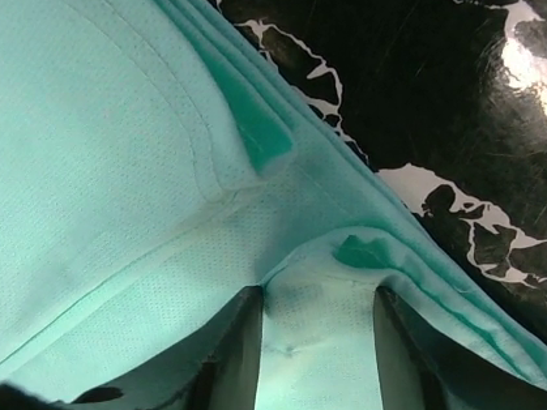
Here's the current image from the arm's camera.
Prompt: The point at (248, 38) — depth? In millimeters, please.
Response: around 113mm

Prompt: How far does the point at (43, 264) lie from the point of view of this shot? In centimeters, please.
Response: around 16.1cm

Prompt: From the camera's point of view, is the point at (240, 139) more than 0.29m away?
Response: no

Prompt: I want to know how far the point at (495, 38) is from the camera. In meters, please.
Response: around 0.101m

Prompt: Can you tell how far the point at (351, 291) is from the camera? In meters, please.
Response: around 0.144m

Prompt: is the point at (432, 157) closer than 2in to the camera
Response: no

